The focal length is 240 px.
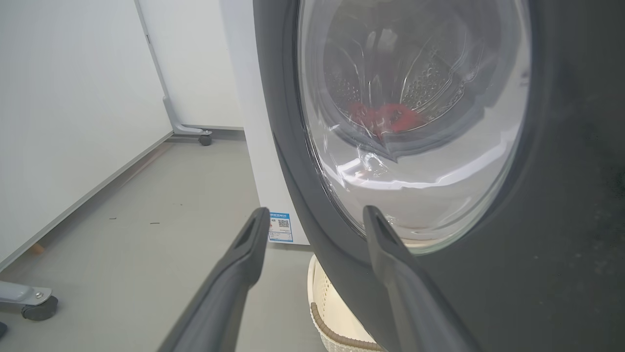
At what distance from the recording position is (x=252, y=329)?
451 mm

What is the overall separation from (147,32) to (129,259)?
2.695 feet

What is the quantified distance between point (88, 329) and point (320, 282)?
0.461m

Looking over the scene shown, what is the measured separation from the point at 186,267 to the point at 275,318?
0.250 metres

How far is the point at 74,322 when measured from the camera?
45.5 centimetres

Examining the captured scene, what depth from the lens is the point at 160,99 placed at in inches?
39.96

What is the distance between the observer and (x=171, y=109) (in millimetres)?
1053

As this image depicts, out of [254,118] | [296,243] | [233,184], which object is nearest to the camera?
[254,118]

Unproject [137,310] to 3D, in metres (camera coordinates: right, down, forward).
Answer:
(-0.351, 0.284, 0.479)

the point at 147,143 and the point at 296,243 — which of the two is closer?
the point at 296,243

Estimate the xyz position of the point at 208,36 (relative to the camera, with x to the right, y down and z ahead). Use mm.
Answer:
(-366, -481, 854)

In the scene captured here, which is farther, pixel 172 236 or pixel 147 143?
pixel 147 143

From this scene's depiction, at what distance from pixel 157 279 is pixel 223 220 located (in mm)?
206

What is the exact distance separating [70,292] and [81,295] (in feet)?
0.114

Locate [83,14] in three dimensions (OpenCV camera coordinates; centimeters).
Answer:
(-70.2, -48.6, 70.2)

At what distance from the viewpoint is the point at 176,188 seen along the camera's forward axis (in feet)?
2.667

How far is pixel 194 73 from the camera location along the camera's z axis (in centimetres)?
94.3

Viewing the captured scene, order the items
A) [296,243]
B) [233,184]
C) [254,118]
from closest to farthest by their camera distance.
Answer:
[254,118] < [296,243] < [233,184]

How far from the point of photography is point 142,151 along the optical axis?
991mm

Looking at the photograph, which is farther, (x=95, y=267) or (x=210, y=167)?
(x=210, y=167)

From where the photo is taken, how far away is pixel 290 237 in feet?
1.916

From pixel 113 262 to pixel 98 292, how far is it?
0.079 m

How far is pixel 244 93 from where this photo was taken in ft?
1.284
